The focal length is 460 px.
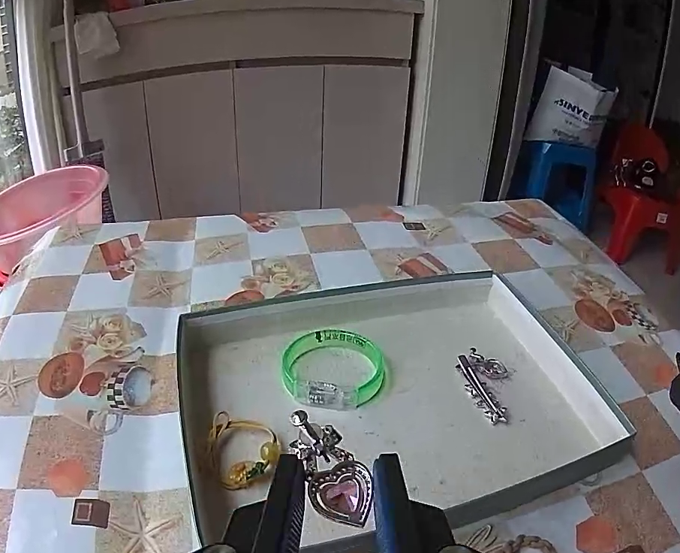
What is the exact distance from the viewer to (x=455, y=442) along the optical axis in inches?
11.67

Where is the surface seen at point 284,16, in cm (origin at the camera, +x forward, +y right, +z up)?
(127.6, -16.7, 81.5)

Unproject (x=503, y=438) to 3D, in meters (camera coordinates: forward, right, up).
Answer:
(0.300, 0.117, -0.112)

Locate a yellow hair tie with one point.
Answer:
(245, 455)

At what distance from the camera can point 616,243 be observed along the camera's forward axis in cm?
170.0

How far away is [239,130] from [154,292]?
116.5 cm

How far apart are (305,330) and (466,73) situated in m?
1.29

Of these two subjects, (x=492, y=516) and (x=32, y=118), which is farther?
(x=32, y=118)

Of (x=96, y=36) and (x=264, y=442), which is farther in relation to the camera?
(x=96, y=36)

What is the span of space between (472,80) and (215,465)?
1449mm

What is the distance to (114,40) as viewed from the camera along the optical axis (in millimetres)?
1173

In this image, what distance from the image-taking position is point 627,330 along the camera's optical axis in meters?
0.41

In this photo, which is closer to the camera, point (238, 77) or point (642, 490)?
point (642, 490)

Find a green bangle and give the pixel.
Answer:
(335, 365)

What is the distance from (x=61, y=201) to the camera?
110.0 centimetres

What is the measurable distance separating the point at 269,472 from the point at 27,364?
0.24 metres

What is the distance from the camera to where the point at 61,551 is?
20.4cm

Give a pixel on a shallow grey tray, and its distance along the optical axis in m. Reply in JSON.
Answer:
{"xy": [435, 336], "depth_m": 0.392}

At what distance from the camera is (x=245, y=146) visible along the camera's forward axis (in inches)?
59.51

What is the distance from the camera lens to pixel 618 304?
449 millimetres

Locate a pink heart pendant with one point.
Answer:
(340, 497)

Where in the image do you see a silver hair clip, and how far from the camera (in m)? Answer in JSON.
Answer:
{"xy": [481, 388], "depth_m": 0.329}
